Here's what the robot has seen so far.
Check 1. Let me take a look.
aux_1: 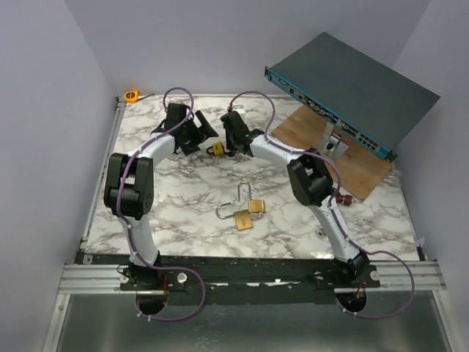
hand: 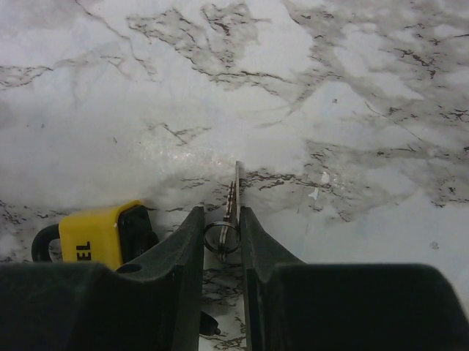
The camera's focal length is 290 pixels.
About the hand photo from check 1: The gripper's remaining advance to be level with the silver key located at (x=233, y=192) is 1 cm.
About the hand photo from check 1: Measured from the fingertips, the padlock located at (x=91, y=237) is 6 cm away.
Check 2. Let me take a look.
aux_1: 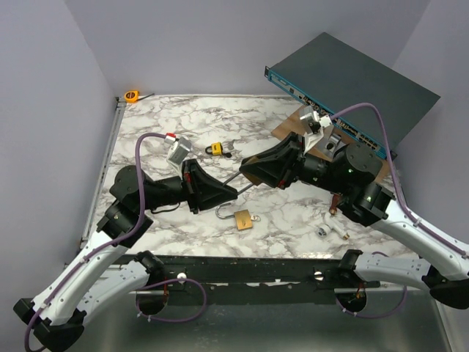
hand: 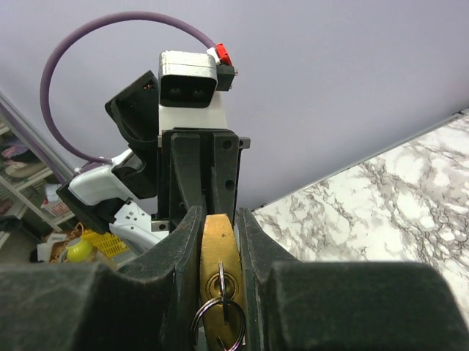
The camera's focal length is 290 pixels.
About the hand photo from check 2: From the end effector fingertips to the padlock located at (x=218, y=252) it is 4 cm.
